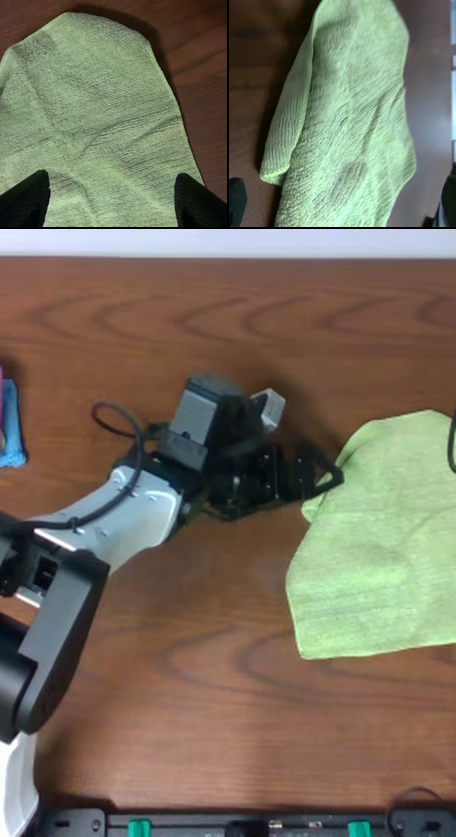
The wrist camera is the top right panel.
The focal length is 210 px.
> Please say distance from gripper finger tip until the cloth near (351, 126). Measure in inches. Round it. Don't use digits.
five inches
